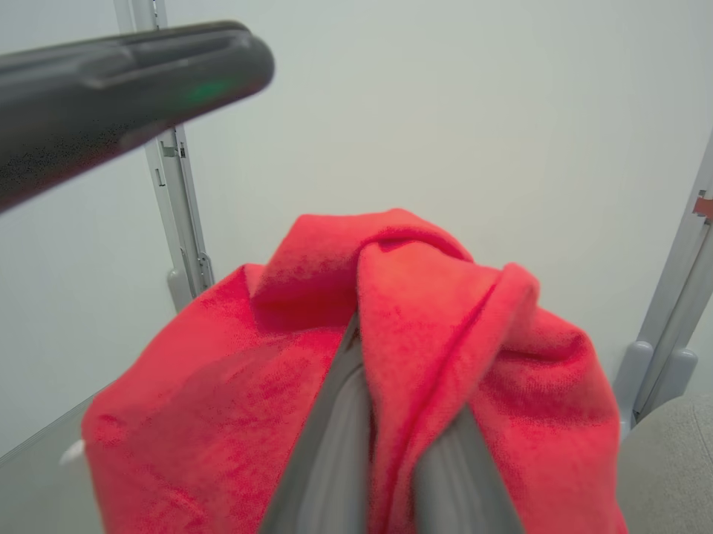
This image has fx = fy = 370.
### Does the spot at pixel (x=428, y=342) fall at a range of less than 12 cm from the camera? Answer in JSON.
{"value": true}

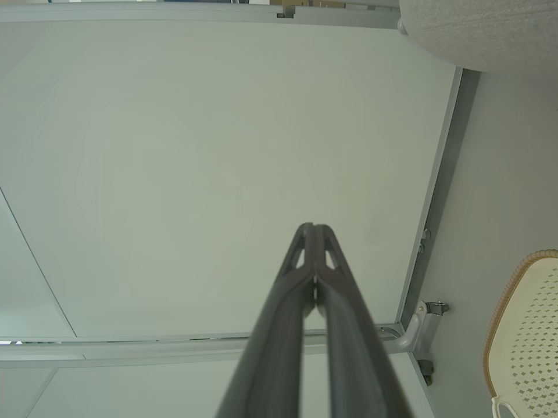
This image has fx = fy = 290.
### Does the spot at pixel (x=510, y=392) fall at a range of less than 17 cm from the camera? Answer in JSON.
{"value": false}

